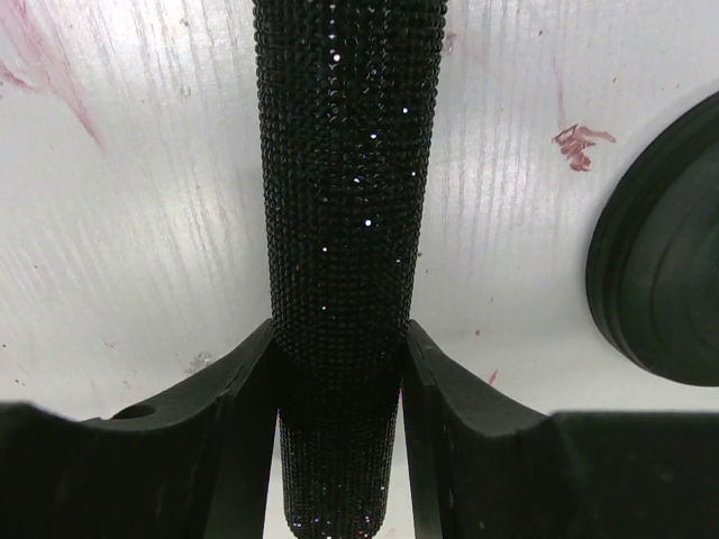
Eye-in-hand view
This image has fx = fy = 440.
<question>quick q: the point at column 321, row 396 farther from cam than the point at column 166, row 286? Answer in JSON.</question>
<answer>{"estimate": false}</answer>
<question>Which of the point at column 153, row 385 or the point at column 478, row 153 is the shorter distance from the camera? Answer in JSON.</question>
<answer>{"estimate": "point at column 478, row 153"}</answer>
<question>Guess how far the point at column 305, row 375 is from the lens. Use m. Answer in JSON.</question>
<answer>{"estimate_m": 0.120}</answer>
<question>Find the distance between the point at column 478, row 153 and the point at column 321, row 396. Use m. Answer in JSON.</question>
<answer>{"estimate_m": 0.083}</answer>
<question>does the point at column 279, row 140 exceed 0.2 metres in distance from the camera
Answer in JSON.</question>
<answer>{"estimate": false}</answer>
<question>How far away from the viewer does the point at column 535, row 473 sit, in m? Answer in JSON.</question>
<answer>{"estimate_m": 0.035}</answer>
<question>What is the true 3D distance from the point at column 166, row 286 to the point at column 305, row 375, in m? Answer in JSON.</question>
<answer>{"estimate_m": 0.058}</answer>
